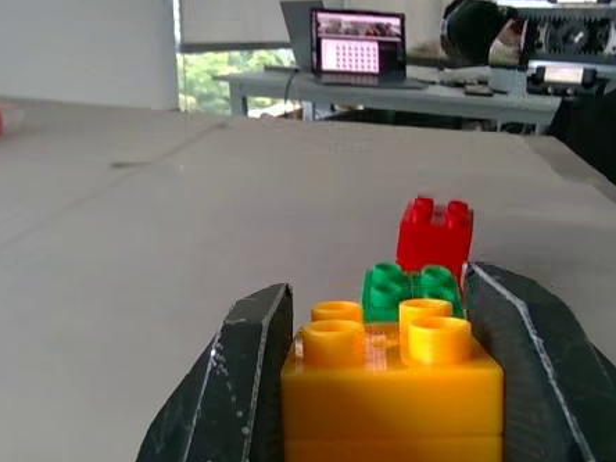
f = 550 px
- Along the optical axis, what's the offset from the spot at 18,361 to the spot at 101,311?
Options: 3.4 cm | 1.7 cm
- 3.4 cm
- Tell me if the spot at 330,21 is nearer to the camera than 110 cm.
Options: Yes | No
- No
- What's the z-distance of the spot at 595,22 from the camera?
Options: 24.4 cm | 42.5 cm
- 24.4 cm
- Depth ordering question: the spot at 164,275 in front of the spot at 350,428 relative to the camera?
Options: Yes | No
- No
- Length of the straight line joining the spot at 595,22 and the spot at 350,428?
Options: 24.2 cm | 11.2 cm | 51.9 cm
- 24.2 cm
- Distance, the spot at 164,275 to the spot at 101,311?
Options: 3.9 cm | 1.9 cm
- 3.9 cm
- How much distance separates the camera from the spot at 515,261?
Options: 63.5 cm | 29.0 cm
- 29.0 cm
